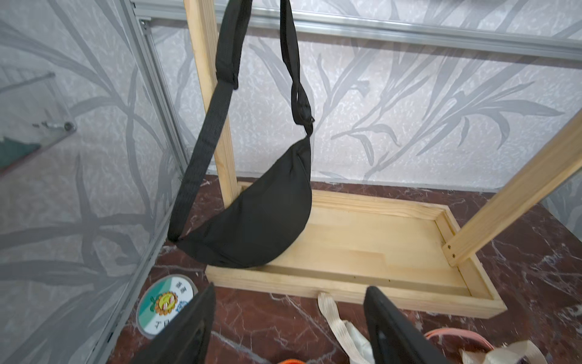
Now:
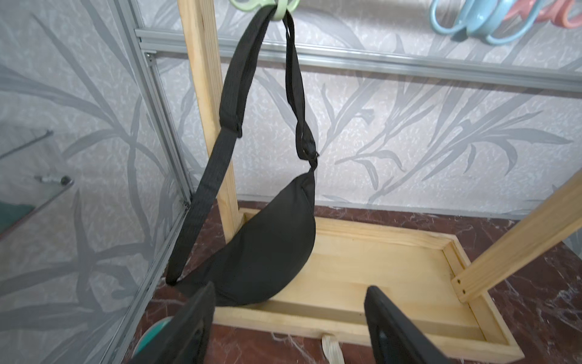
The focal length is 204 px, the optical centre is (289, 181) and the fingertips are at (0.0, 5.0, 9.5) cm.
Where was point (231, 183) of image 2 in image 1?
[229, 147]
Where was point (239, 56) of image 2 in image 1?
[233, 5]
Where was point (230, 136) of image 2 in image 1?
[226, 88]
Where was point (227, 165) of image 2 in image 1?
[224, 119]
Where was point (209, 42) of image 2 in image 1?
out of view
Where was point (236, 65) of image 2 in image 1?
[231, 12]
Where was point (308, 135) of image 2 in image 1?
[303, 99]
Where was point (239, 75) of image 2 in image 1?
[234, 21]
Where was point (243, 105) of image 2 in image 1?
[238, 55]
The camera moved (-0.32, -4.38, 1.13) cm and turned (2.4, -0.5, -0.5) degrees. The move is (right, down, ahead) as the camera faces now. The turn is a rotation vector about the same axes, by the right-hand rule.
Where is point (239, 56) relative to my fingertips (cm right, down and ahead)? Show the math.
Match in image 1: (233, 5)
Lens distortion: small
Without the rotation = (233, 5) rotated by (-2.4, 0.5, 0.5) degrees = (238, 19)
Disparity in y = 19 - 56 = -37 px
Pixels from centre = 19 - 181 = -162 px
Depth = (focal length · move down - pixels from centre · move ahead) / disparity = (204 · (-4.38) - (-162) · 1.13) / (-37) = (-893.52 - (-183.06)) / (-37) = -710.46 / (-37) = 19.2 cm
Right of the camera ≈ -4.7 cm
Down from the camera ≈ -11.0 cm
From the fingertips = (right, down, depth) - fingertips = (-4.7, -11.0, 19.2) - (0.0, 5.0, 9.5) = (-4.7, -16.0, 9.7) cm
Between the fingers? no
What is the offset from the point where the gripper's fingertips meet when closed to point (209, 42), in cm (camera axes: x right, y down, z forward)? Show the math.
Match in image 1: out of view, so can't triangulate
Depth ≈ 21.2 cm
Right of the camera ≈ -8.3 cm
Down from the camera ≈ -13.5 cm
From the fingertips = (right, down, depth) - fingertips = (-8.3, -13.5, 21.2) - (0.0, 5.0, 9.5) = (-8.3, -18.5, 11.7) cm
Between the fingers? no
